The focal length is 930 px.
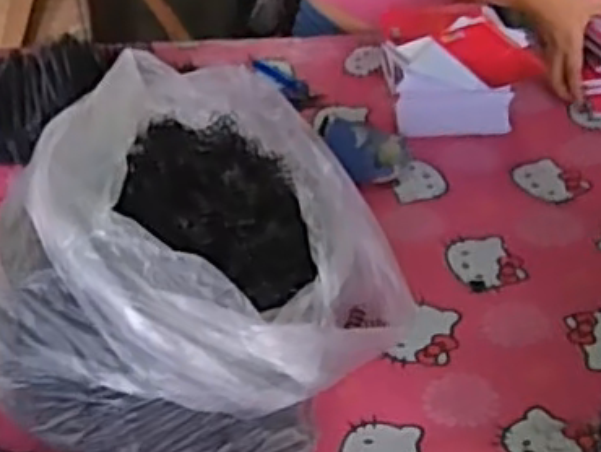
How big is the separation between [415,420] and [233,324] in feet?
0.65

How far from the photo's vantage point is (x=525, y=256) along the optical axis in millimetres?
958

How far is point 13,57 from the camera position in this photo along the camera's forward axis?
1.20 m

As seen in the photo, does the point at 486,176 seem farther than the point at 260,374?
Yes

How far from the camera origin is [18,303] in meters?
0.70

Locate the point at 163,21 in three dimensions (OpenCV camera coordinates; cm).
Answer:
(-33.5, -50.0, 241.6)

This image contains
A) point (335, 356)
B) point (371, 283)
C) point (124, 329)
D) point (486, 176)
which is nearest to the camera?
point (124, 329)

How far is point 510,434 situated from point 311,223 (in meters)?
0.25

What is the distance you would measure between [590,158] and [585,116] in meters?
0.09

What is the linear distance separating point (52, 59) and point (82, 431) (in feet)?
1.97

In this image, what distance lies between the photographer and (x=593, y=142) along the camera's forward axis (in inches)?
44.14

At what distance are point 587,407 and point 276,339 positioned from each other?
287mm

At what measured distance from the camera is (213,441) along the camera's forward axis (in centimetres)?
72.4

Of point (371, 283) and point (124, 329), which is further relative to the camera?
point (371, 283)

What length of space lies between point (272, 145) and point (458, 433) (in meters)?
0.31

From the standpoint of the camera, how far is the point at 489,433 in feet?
2.55

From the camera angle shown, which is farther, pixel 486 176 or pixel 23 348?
pixel 486 176

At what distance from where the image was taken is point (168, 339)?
0.68 metres

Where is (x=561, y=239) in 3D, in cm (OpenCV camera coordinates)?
(27.8, 1.4, 97.5)

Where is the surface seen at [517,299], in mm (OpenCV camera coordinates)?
(215, 73, 904)

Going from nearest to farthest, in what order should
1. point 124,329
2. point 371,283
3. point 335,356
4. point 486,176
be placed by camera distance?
point 124,329, point 335,356, point 371,283, point 486,176

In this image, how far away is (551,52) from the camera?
46.13 inches

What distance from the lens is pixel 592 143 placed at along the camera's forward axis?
111.7 cm
